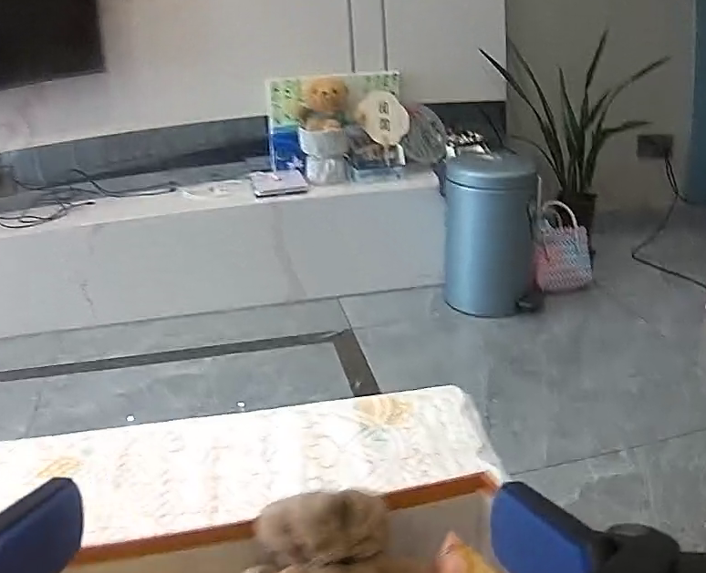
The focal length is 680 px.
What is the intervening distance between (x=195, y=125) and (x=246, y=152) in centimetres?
17.0

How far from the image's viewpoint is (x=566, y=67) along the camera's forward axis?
6.638ft

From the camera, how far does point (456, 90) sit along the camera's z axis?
1991mm

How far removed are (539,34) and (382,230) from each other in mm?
820

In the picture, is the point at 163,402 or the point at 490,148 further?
the point at 490,148

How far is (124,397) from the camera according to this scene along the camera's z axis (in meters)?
1.50

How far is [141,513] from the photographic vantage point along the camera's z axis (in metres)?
0.56

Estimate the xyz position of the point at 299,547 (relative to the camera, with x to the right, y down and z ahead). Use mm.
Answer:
(-29, 146, 364)

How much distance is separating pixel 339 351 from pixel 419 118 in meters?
0.75

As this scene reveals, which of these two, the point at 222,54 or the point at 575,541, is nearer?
the point at 575,541

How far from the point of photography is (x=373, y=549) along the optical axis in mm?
382

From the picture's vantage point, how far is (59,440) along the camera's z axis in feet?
2.19

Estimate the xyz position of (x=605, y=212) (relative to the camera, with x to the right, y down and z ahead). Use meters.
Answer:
(0.882, -0.264, 2.267)

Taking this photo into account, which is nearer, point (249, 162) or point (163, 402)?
point (163, 402)

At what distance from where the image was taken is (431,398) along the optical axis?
725 millimetres

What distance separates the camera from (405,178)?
1.85 meters

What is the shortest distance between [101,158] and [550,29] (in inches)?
55.59

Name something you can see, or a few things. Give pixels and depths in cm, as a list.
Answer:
- pale patterned cloth (210, 459): 63.6 cm
